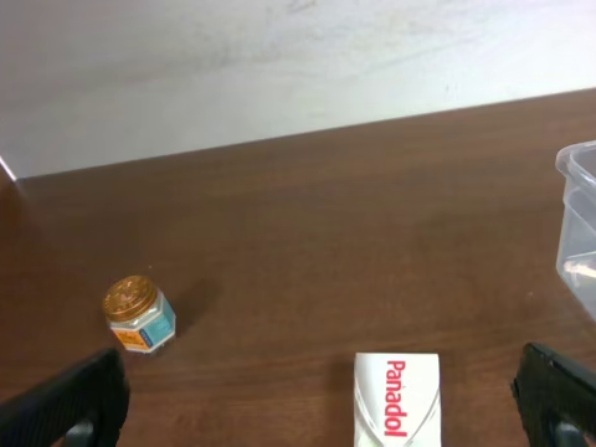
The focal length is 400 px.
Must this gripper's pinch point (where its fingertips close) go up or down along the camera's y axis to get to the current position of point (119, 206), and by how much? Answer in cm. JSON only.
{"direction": "up", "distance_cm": 5.6}

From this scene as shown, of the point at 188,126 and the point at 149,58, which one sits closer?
the point at 149,58

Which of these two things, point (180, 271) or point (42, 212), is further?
point (42, 212)

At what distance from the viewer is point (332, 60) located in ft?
1.80

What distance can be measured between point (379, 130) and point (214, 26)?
26.0 cm

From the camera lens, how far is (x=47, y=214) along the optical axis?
56.4 cm

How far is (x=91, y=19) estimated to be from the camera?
0.54m

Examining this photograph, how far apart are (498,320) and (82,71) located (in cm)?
60.7

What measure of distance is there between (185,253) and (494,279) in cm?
29.3

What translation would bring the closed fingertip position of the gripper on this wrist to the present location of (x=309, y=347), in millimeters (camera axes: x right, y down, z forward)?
(3, 56, 199)

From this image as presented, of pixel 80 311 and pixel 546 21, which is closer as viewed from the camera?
pixel 80 311

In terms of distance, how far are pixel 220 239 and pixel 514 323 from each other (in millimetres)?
286

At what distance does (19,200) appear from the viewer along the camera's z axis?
2.029ft

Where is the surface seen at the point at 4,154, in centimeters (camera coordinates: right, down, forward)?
(-46.7, -11.0, 67.1)

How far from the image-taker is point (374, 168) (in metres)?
0.49

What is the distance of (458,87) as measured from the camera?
21.98 inches

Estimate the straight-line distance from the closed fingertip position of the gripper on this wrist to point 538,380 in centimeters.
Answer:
4.8

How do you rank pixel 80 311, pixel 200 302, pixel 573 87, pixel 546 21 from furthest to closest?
pixel 573 87 > pixel 546 21 > pixel 80 311 > pixel 200 302

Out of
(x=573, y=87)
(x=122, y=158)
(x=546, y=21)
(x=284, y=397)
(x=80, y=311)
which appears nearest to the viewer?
(x=284, y=397)

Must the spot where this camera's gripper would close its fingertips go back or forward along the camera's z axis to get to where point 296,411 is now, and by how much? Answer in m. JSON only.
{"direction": "forward", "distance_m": 0.161}

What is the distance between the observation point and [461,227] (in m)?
0.36

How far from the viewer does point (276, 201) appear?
0.47 metres

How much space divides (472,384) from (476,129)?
0.38m

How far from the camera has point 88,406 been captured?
8.3cm

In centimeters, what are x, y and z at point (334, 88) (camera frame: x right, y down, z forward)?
(5.3, -19.2, 57.2)

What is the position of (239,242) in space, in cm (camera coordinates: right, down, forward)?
(-5.9, 2.0, 41.8)

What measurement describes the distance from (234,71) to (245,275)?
32.6cm
